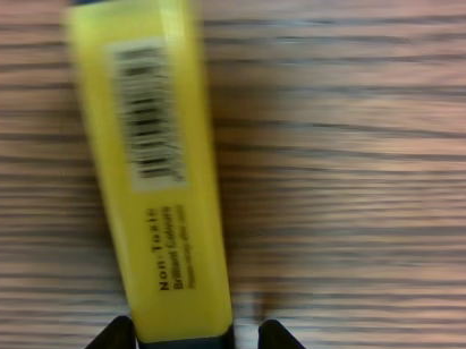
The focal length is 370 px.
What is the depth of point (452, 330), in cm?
10.4
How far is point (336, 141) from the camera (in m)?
0.091
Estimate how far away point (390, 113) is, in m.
0.089
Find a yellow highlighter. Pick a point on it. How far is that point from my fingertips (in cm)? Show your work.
Where the fingertips would meet: pixel (200, 337), depth ≈ 9.5 cm
Yellow highlighter: pixel (132, 35), depth ≈ 6.7 cm
Forward = object depth - fingertip depth = 6.7 - 9.5 = -2.8 cm
Right of the fingertips ≈ -1.2 cm
Down from the fingertips ≈ -6.6 cm
Distance = √(forward² + right² + down²) = √((-2.8)² + (-1.2)² + (-6.6)²) = 7.3 cm
